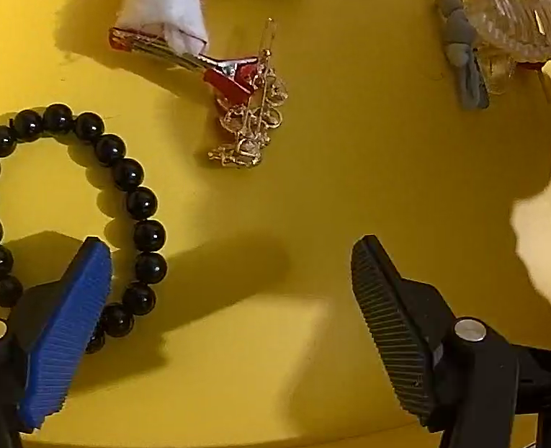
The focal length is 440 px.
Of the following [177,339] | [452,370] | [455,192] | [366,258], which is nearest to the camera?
[452,370]

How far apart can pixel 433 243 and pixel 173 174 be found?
9.9 cm

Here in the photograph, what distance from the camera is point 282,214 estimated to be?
0.143 meters

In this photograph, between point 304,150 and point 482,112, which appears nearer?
point 304,150

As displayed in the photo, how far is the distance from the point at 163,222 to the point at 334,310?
63 millimetres

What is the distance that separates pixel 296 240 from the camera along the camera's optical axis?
14.4 cm

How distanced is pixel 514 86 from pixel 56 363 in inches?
8.56

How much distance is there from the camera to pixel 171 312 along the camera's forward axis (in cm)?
12.9

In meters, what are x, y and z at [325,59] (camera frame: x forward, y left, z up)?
(0.153, -0.019, 0.059)

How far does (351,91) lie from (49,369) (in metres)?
0.132

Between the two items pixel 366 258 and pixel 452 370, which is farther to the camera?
pixel 366 258

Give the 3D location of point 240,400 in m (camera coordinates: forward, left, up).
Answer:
(0.135, 0.009, -0.057)

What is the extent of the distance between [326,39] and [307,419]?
13.6cm

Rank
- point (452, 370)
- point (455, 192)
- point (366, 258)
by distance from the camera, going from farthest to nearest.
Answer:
point (455, 192) → point (366, 258) → point (452, 370)

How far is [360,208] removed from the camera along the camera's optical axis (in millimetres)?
153

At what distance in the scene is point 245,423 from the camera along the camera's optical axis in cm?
13.5

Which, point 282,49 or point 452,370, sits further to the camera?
point 282,49

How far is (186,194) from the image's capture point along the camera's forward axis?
0.133 metres

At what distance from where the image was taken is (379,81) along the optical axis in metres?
0.160

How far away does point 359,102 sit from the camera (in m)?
0.157

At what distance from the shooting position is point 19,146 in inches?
4.58

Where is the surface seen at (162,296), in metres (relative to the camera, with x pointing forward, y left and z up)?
(0.129, 0.033, -0.022)

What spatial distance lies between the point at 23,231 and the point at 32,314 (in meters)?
0.046
